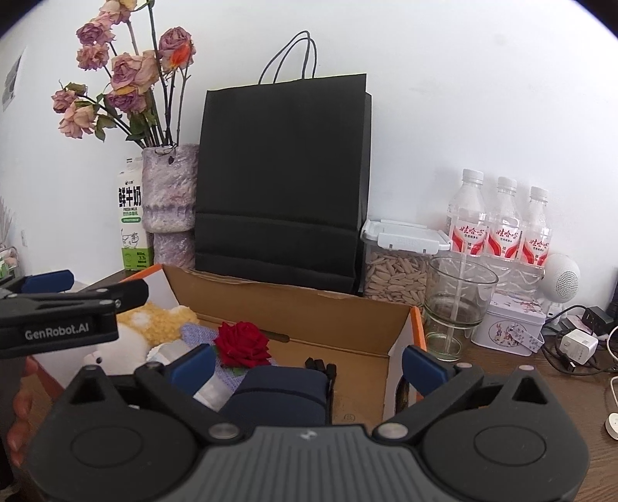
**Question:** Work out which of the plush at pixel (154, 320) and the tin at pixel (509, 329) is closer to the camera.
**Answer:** The plush.

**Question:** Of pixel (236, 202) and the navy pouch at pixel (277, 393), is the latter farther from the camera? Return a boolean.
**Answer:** False

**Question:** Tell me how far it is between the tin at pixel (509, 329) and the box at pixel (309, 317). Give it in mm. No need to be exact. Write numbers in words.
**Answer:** Two hundred sixty-five millimetres.

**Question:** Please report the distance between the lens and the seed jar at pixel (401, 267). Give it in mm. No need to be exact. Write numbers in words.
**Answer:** Three hundred fifty-five millimetres.

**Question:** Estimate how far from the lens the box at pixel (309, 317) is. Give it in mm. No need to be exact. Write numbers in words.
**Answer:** Three hundred twenty millimetres.

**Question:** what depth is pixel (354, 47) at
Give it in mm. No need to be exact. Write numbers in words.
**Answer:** Three hundred fifty-seven millimetres.

